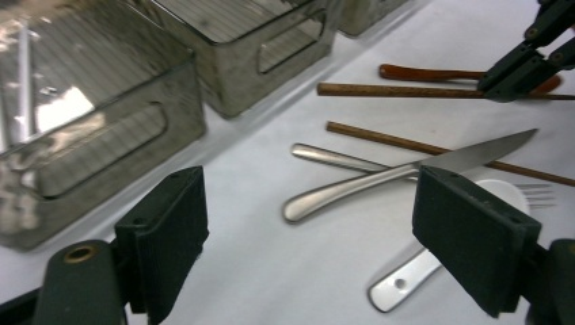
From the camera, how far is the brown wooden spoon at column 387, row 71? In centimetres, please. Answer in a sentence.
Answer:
The brown wooden spoon at column 387, row 71 sits about 29.9cm away.
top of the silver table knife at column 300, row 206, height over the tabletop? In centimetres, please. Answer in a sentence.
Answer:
Its top is 1.8cm up.
